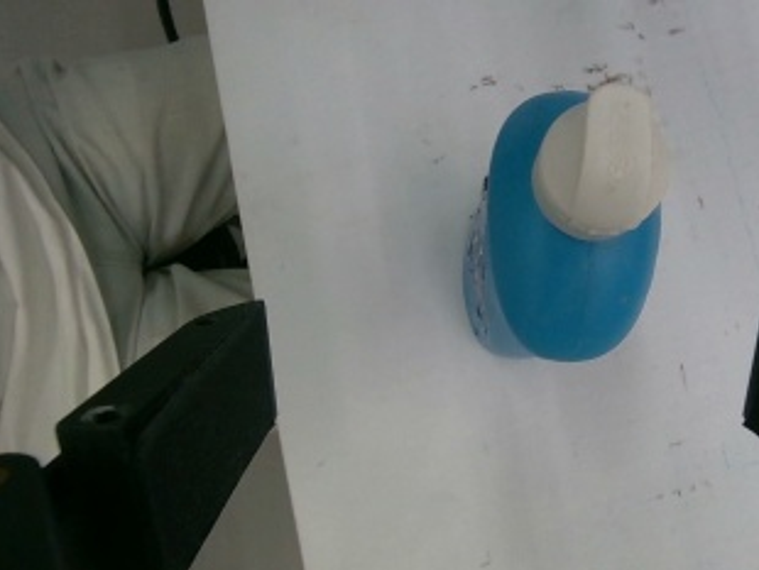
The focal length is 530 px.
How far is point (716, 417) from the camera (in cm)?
31.1
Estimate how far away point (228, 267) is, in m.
0.52
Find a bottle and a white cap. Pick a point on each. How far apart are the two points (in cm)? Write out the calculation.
Bottle: at (566, 221), depth: about 13.0 cm
White cap: at (603, 167), depth: about 12.0 cm
Gap across the image: about 1.2 cm
Depth gap = 13.0 - 12.0 = 1.0 cm
Distance = sqrt(gap across the image^2 + depth gap^2) = sqrt(1.2^2 + 1.0^2) = 1.6 cm
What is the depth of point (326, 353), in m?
0.31
